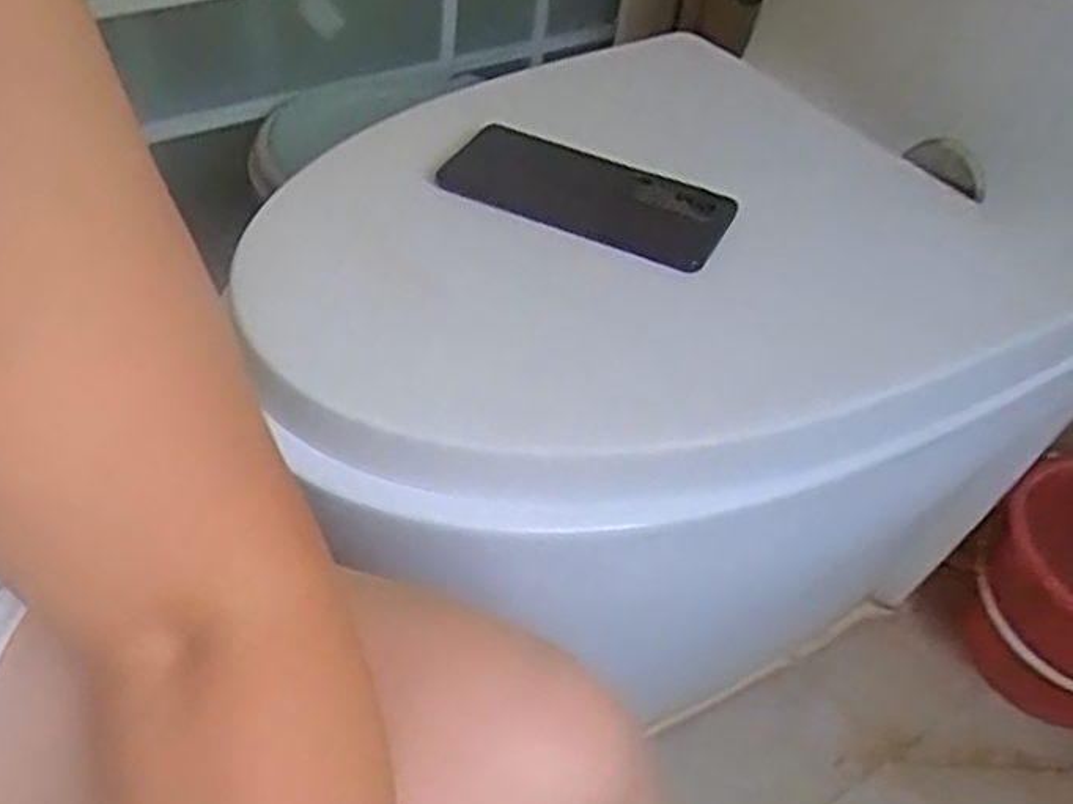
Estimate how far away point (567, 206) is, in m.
0.544
